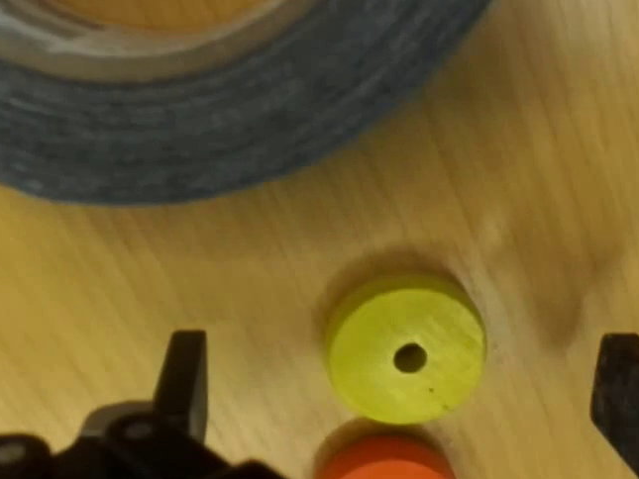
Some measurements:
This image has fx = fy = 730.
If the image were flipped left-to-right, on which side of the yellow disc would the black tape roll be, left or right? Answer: right
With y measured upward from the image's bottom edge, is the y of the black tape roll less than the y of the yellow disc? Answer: no
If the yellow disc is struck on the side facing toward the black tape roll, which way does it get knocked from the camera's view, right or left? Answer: right
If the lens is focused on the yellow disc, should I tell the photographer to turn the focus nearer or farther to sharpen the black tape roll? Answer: nearer
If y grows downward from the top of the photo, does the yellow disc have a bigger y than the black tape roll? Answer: yes
